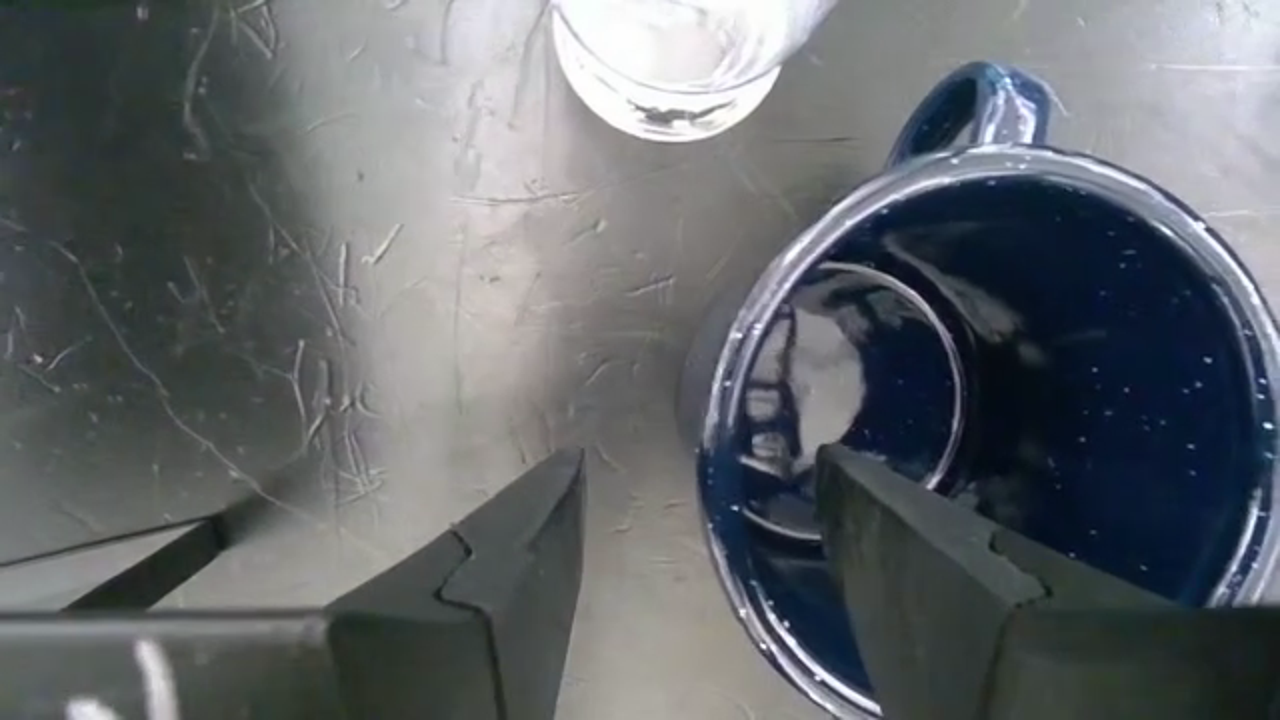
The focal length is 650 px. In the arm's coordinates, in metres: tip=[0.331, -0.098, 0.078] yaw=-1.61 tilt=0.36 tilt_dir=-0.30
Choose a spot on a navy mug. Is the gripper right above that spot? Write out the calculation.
Navy mug: at (1007, 329)
Spot straight below the gripper: (704, 480)
Offset right in the picture: about 0.085 m
Offset up in the picture: about 0.028 m
Picture right, in the arm's axes = (cos(yaw), sin(yaw)) = (cos(-1.61), sin(-1.61)) = (-0.039, -0.999)
Picture up, in the arm's axes = (-sin(yaw), cos(yaw)) = (0.999, -0.039)
Move = offset right * picture right + offset up * picture up = 0.085 * (-0.039, -0.999) + 0.028 * (0.999, -0.039) = (0.025, -0.086) m
New position = tip + move = (0.331, -0.098) + (0.025, -0.086) = (0.356, -0.184) m
Distance to move = sqrt(0.025^2 + (-0.086)^2) = 0.090 m
Lined up (within 0.02 m)? 0.090 >= 0.02, so no
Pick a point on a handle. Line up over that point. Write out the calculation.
Handle: at (989, 97)
Spot straight below the gripper: (704, 480)
Offset right in the picture: about 0.059 m
Offset up in the picture: about 0.072 m
Picture right, in the arm's axes = (cos(yaw), sin(yaw)) = (cos(-1.61), sin(-1.61)) = (-0.039, -0.999)
Picture up, in the arm's axes = (-sin(yaw), cos(yaw)) = (0.999, -0.039)
Move = offset right * picture right + offset up * picture up = 0.059 * (-0.039, -0.999) + 0.072 * (0.999, -0.039) = (0.070, -0.062) m
New position = tip + move = (0.331, -0.098) + (0.070, -0.062) = (0.401, -0.160) m
Distance to move = sqrt(0.070^2 + (-0.062)^2) = 0.094 m
Already lined up (within 0.02 m)? 0.094 >= 0.02, so no
